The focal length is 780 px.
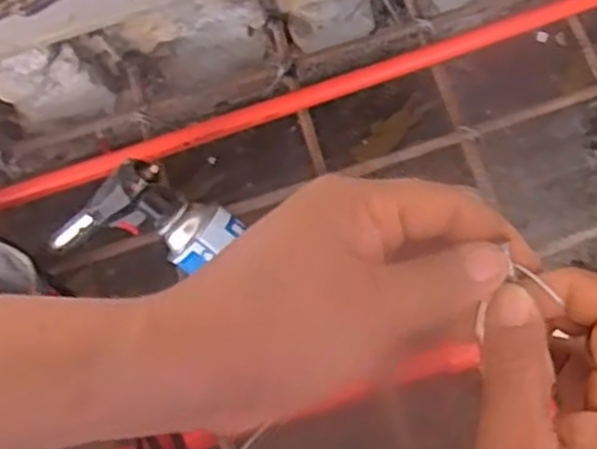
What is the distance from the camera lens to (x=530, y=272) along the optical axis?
0.991 feet

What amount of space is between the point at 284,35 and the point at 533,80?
0.289 m

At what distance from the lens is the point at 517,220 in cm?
80.9

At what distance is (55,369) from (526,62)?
71.7 cm

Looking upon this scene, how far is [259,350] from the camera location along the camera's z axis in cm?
27.5

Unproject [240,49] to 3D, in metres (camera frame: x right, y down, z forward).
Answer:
(-0.066, -0.208, 0.937)

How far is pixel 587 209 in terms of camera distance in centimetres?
80.0

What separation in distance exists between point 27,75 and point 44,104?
4.7cm

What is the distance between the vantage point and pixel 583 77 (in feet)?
2.767

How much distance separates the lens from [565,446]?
0.276 metres

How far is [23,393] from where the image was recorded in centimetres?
27.5

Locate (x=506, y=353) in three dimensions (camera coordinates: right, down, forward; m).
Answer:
(0.078, 0.048, 0.289)

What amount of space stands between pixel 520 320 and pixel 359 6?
0.642m

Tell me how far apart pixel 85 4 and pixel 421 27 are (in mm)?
334

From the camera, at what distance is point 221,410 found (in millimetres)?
290

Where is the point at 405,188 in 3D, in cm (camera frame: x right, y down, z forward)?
(4.1, -1.4, 29.8)

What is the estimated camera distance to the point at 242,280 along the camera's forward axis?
0.277 metres
